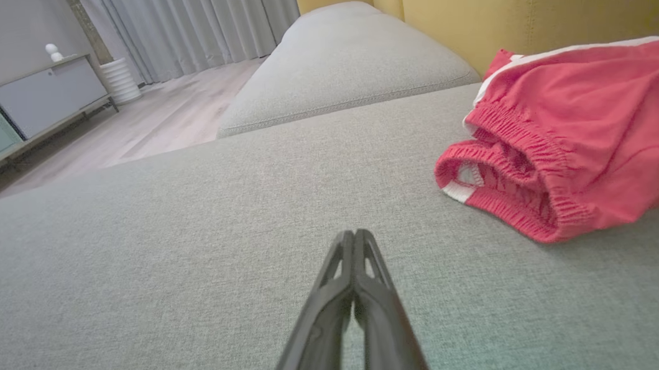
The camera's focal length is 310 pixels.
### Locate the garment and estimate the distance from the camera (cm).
599,134, 15.5cm

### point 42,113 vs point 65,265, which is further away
point 42,113

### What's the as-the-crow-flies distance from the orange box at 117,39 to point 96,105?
not in frame

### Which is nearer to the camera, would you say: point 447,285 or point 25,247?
point 447,285

